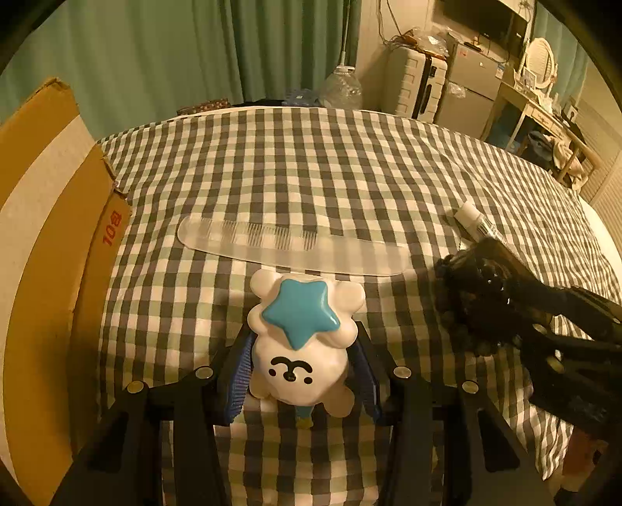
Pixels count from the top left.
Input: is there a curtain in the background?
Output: Yes, a green one.
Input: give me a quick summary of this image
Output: A gripper holds a white bear-shaped toy face-up over a checked cloth, with a clear comb, a cardboard box and another black gripper nearby and a room in the background.
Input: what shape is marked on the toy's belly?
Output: There's a blue star on it.
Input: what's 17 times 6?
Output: 17 times 6 is 102.
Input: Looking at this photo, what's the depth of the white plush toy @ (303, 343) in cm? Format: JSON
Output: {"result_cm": 8.5}
